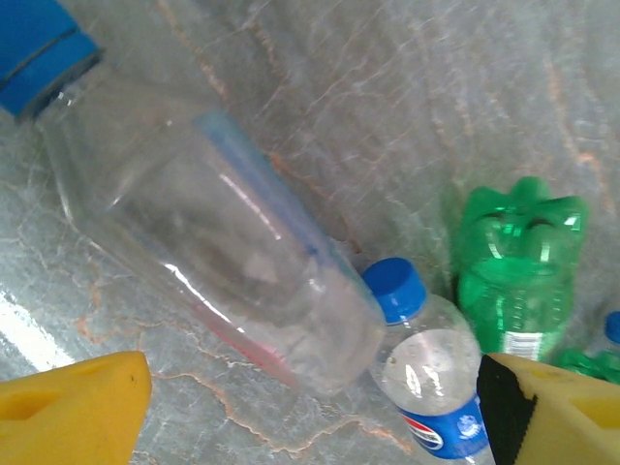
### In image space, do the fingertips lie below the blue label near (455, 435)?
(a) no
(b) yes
a

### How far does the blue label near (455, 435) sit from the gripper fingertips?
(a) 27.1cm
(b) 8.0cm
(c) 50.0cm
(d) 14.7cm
d

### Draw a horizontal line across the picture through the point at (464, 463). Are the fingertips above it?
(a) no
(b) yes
b

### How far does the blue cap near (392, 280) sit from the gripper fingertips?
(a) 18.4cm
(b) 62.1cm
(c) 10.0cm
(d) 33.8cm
c

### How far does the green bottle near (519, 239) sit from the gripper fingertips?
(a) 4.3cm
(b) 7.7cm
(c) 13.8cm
c

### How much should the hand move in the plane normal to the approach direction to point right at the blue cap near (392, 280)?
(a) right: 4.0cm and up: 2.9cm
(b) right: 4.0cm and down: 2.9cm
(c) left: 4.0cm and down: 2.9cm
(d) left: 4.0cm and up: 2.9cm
b

